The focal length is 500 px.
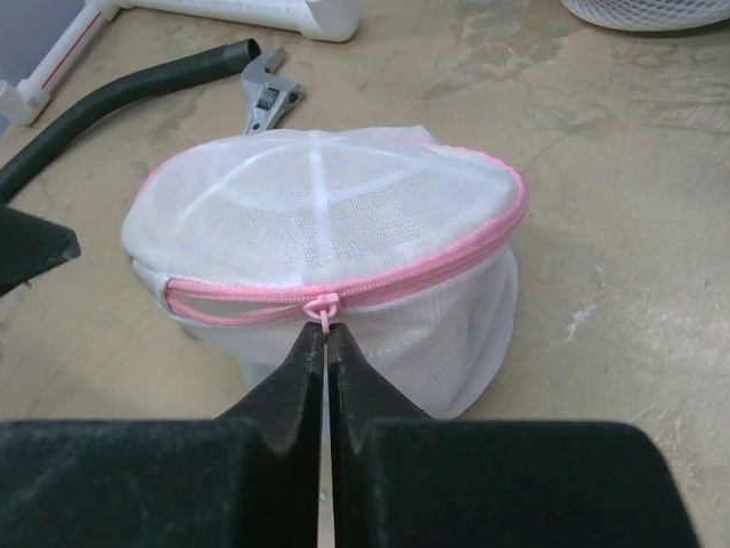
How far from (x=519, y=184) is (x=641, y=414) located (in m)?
0.13

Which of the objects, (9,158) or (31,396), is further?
(9,158)

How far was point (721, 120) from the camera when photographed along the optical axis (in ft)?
0.91

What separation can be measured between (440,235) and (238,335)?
72 mm

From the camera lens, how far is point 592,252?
0.888 feet

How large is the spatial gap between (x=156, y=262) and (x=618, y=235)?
9.11 inches

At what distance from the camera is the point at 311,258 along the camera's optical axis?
0.491ft

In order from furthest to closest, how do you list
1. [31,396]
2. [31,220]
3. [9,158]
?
1. [9,158]
2. [31,396]
3. [31,220]

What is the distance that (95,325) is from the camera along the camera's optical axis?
1.248 ft

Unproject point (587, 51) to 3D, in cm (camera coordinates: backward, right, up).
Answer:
(-32.5, 14.1, 14.1)

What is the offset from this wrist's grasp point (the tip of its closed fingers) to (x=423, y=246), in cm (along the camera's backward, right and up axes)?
(-0.6, 3.0, 2.6)

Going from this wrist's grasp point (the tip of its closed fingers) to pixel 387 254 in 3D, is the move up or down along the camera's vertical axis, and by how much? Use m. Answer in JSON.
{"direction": "up", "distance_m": 0.024}

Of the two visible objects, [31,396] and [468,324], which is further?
[31,396]

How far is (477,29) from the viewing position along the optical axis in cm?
36.8

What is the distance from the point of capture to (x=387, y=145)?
184 mm

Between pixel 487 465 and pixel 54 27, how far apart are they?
2.647ft

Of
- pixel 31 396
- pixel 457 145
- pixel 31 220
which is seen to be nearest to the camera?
pixel 31 220

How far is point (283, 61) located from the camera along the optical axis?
43.1cm

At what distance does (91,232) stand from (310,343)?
0.39 m

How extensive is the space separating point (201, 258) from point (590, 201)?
0.22 meters

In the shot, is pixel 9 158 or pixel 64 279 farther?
pixel 9 158

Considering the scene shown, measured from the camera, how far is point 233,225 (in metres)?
0.16

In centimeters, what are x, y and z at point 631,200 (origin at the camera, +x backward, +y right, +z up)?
(-27.5, 14.2, 3.9)

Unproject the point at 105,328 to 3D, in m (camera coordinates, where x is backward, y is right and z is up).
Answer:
(-0.375, -0.205, -0.043)

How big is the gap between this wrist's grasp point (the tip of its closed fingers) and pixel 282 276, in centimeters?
2.1

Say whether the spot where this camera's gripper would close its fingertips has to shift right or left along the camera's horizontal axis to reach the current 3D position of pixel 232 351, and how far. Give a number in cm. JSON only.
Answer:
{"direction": "left", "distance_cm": 3.3}

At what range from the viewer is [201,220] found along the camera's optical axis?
0.16m
